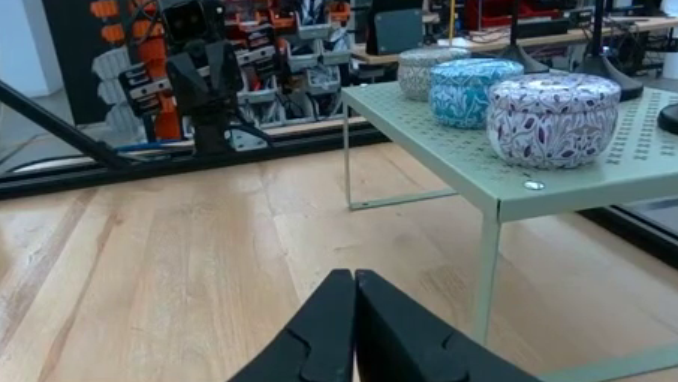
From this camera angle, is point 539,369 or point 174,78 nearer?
point 539,369

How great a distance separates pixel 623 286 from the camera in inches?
15.19

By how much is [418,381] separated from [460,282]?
1.171 feet

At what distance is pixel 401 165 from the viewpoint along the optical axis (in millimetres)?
669

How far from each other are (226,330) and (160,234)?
0.20 m

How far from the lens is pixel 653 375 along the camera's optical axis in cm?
30.2

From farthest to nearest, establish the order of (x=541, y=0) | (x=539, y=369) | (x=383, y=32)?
(x=541, y=0) > (x=383, y=32) > (x=539, y=369)

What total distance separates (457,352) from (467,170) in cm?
19.7

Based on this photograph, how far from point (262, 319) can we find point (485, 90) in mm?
227

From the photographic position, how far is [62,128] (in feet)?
2.12

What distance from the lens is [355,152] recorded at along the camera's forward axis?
0.73 m

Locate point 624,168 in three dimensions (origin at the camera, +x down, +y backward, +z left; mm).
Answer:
(-11, -248, -138)

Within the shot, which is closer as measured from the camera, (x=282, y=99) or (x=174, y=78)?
(x=174, y=78)

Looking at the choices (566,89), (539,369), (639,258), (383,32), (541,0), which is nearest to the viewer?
(566,89)

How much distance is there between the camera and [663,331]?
0.34 m

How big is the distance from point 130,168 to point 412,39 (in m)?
1.94

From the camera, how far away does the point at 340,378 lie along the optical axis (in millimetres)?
60

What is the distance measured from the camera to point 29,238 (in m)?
0.53

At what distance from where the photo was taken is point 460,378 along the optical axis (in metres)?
0.06

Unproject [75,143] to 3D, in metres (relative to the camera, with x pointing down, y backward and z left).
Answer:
(-0.067, -0.657, 0.366)

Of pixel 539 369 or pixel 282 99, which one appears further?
pixel 282 99

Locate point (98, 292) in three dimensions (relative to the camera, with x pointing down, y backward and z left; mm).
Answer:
(91, -420, 216)

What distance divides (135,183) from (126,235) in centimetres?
17.6
